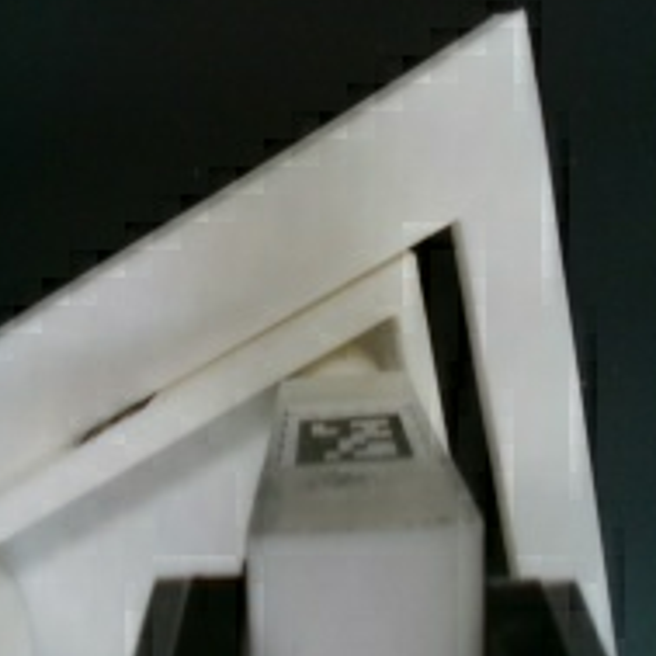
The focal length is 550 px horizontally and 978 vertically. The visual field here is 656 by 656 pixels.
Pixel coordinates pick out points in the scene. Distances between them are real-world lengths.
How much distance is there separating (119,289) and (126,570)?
0.215 feet

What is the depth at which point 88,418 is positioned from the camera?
5.76 inches

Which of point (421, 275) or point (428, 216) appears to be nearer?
point (428, 216)

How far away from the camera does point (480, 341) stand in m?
0.137

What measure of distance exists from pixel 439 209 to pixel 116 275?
0.267ft

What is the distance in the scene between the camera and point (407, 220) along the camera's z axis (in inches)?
5.21

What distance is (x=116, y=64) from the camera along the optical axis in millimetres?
157

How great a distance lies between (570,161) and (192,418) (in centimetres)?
11.0

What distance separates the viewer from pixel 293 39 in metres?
0.153

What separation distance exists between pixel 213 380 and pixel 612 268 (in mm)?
112

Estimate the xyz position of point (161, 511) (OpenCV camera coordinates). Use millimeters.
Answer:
(-54, 33, 176)

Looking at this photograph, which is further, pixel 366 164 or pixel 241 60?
pixel 241 60

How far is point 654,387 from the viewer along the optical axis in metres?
0.160

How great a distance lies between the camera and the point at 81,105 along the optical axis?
16.0 centimetres

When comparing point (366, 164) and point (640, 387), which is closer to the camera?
point (366, 164)

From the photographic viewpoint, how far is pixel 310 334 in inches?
5.38

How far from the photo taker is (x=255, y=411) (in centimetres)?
16.8

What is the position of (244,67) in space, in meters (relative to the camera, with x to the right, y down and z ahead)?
(-0.024, -0.041, 0.155)

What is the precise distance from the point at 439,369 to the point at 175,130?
0.086 meters

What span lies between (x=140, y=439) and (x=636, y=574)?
148 mm

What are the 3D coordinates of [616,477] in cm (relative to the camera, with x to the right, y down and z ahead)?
(8.6, 2.5, 16.5)
